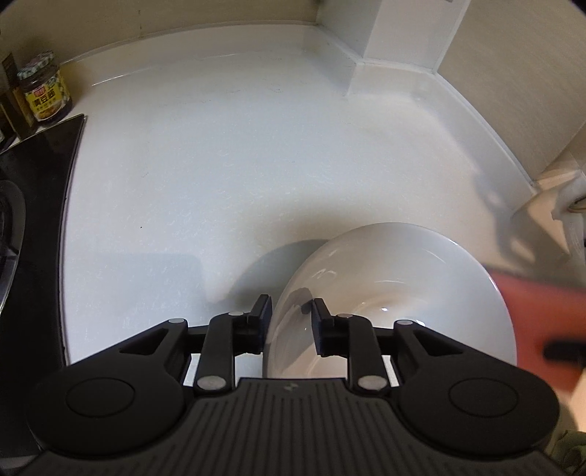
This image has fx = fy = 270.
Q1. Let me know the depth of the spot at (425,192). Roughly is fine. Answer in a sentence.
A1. It's about 0.27 m away.

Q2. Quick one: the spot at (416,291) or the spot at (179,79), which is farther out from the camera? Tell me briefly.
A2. Farther: the spot at (179,79)

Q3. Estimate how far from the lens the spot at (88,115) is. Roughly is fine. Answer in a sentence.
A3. It's 0.25 m away.

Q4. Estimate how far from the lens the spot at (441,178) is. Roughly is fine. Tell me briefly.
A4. About 0.28 m.

